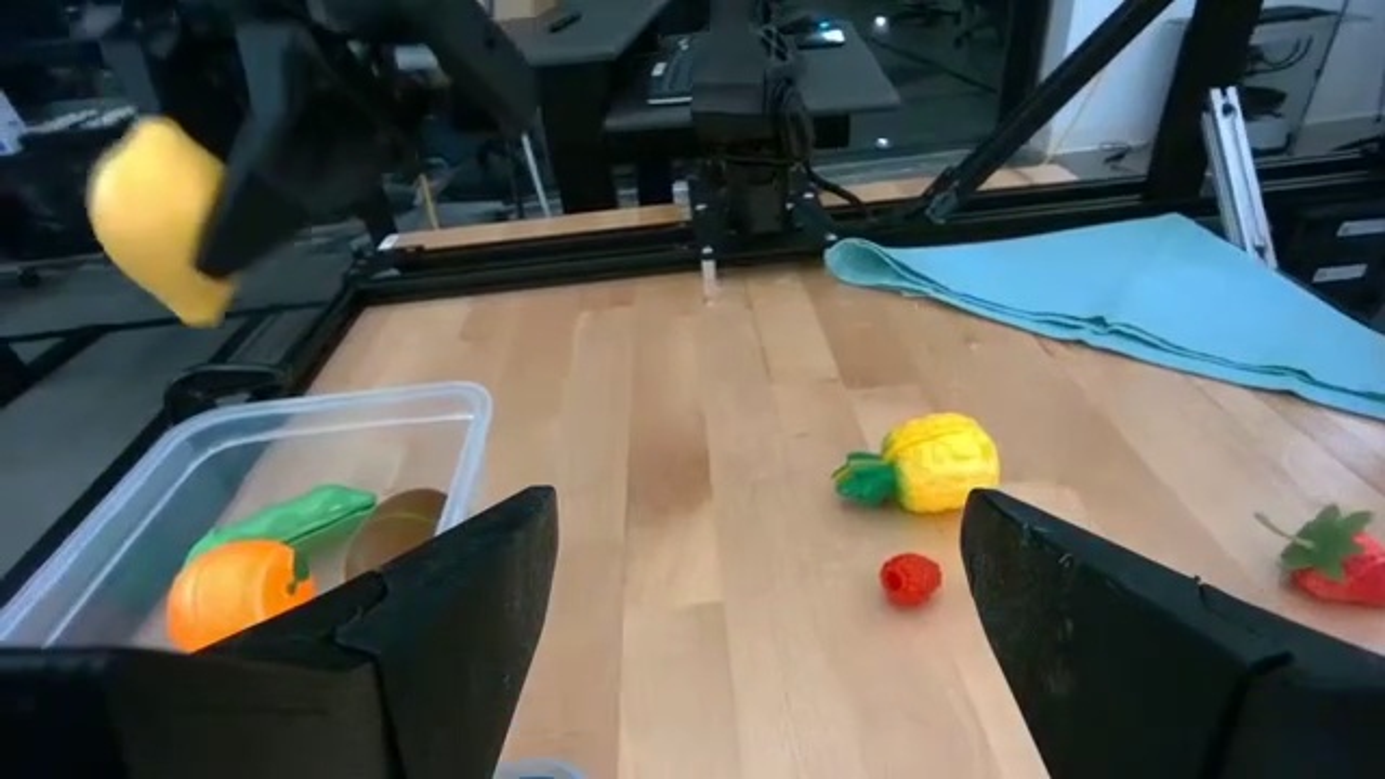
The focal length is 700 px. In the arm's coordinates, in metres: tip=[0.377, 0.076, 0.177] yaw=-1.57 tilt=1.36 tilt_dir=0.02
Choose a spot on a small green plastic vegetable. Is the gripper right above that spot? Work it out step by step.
Small green plastic vegetable: at (310, 520)
Spot straight below the gripper: below the picture
Offset right in the picture ~ -0.223 m
Offset up in the picture ~ 0.180 m
Picture right, in the arm's axes = (cos(yaw), sin(yaw)) = (cos(-1.57), sin(-1.57)) = (0.001, -1.000)
Picture up, in the arm's axes = (-sin(yaw), cos(yaw)) = (1.000, 0.001)
Move = offset right * picture right + offset up * picture up = -0.223 * (0.001, -1.000) + 0.180 * (1.000, 0.001) = (0.180, 0.223) m
Goal = tip + move = (0.377, 0.076) + (0.180, 0.223) = (0.557, 0.299) m
Distance to move = sqrt(0.180**2 + 0.223**2) = 0.287 m
Lined up (within 0.02 m)? 0.287 >= 0.02, so no
